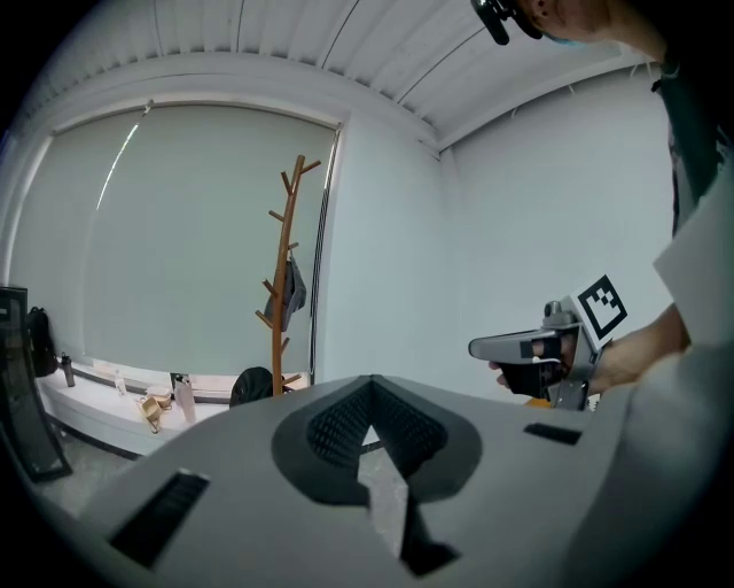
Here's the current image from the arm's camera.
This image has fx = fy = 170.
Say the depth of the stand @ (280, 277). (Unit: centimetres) 55.5 centimetres
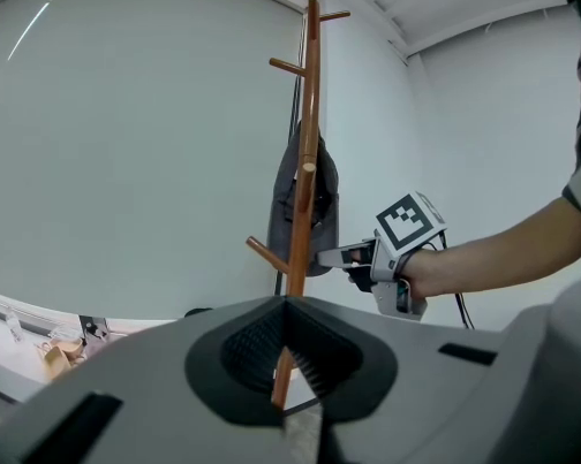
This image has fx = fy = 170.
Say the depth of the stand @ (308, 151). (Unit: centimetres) 27.5 centimetres
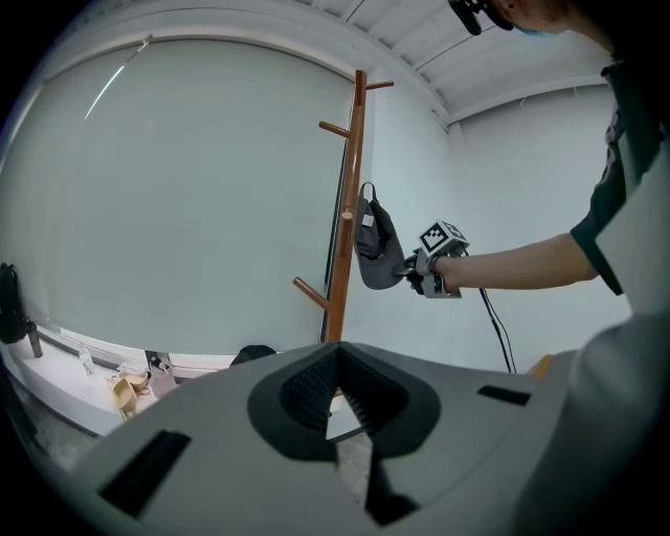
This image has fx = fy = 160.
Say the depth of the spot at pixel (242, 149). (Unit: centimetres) 57.0 centimetres
